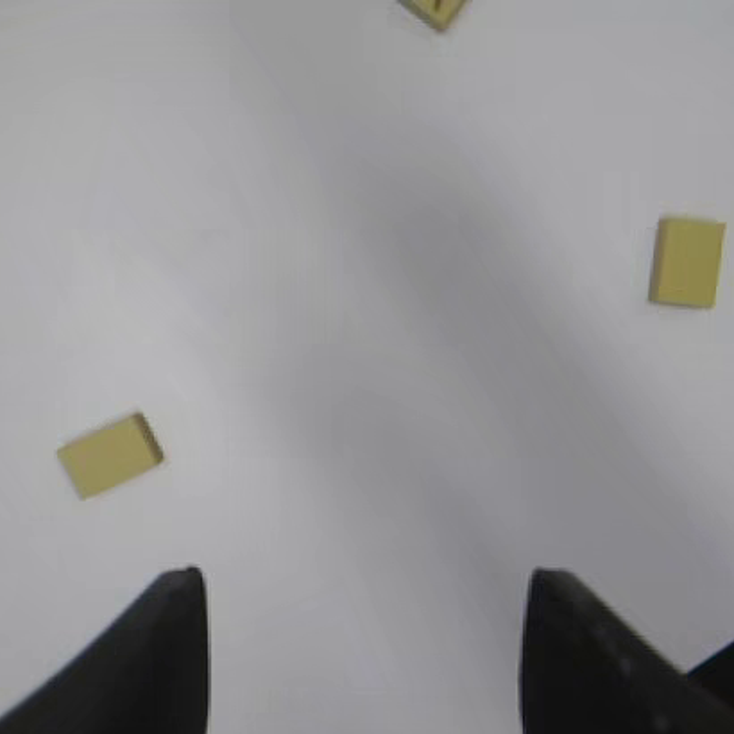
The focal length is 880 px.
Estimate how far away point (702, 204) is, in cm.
33.2
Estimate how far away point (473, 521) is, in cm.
34.2
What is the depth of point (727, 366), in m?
0.338
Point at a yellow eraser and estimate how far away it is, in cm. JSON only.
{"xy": [106, 457], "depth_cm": 32.9}
